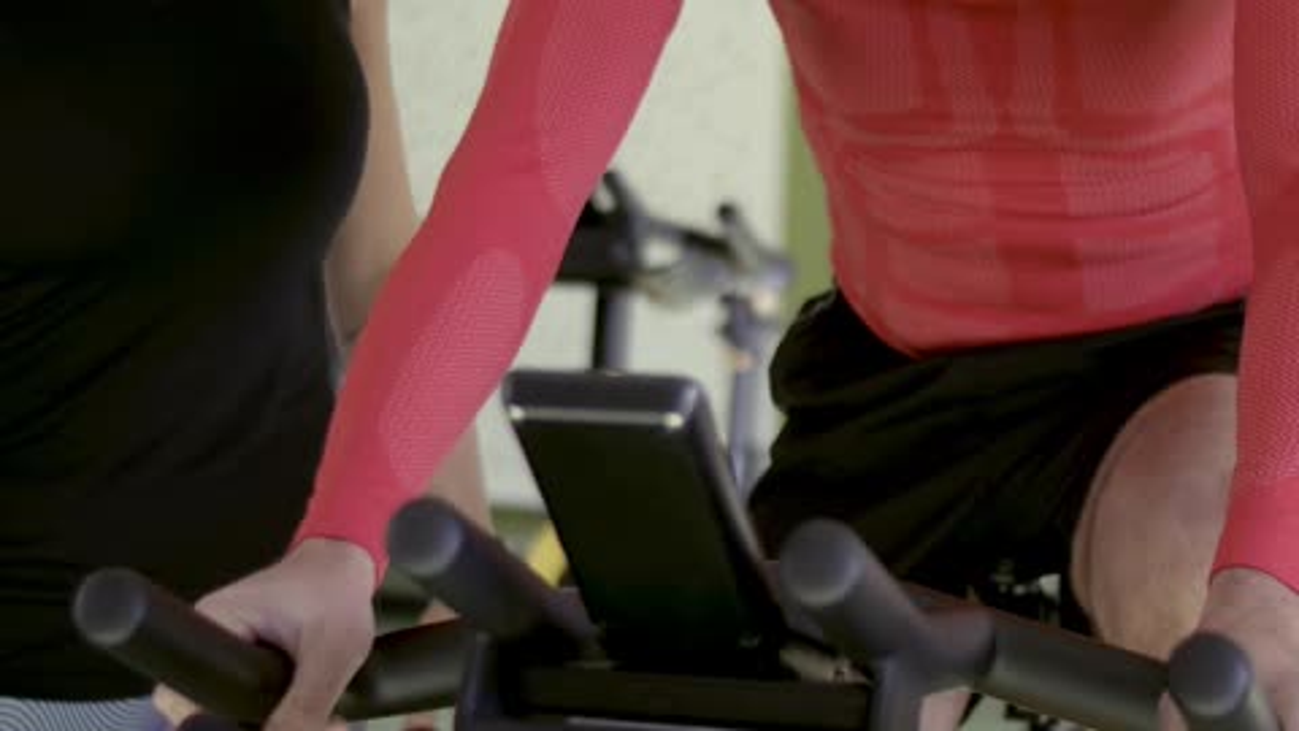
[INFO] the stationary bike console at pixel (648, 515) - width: 0.1 m
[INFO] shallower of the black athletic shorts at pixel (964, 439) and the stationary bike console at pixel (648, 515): the stationary bike console
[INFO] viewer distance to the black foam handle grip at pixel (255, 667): 1.9 m
